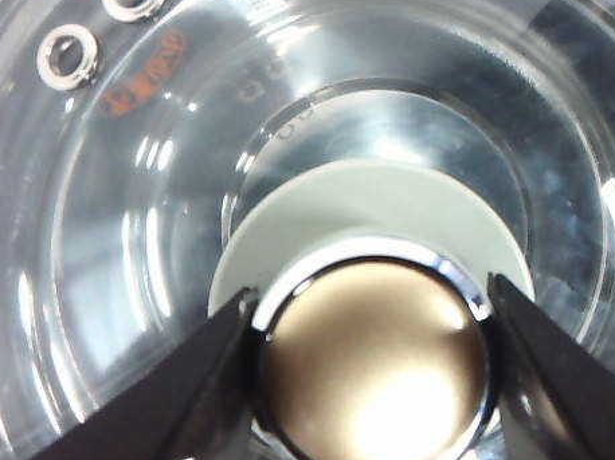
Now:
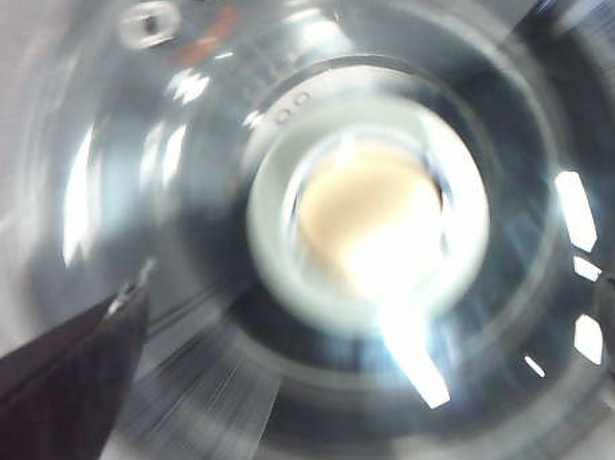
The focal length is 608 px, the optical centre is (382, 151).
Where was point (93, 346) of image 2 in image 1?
on the gripper
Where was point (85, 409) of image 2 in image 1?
on the gripper
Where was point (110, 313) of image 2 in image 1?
on the gripper
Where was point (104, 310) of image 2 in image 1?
on the gripper
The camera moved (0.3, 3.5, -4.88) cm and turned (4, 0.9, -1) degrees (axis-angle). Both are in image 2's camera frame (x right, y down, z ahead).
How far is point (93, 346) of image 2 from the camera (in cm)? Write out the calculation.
Match in image 1: it moves with the camera, so can't triangulate
Depth by eye: about 8.7 cm
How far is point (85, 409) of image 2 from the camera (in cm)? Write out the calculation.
Match in image 1: it moves with the camera, so can't triangulate
Depth by eye: about 8.6 cm
